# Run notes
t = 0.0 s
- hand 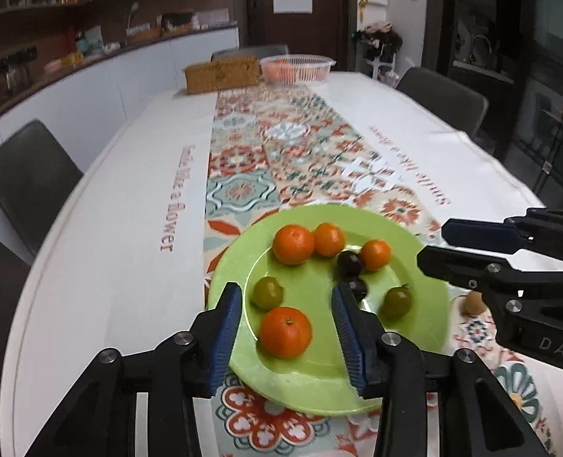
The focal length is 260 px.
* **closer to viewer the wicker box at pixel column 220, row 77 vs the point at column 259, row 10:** the wicker box at pixel column 220, row 77
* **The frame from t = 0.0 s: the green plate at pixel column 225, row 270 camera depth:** 24 centimeters
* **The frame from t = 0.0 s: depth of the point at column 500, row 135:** 102 centimeters
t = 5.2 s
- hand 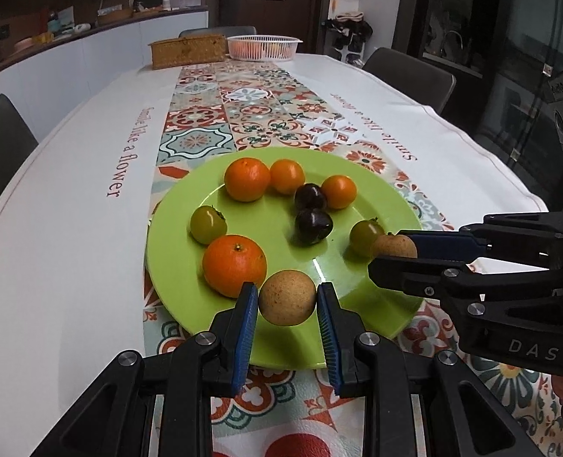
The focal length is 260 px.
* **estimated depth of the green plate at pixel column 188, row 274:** 16 centimeters
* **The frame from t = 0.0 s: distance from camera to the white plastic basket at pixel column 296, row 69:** 76 centimeters
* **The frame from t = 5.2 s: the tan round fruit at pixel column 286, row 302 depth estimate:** 11 centimeters
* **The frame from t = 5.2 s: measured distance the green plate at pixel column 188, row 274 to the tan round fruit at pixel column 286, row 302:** 8 centimeters
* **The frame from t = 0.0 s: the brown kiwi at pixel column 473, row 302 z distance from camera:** 20 centimeters
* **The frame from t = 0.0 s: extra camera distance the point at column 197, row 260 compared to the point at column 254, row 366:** 10 centimeters
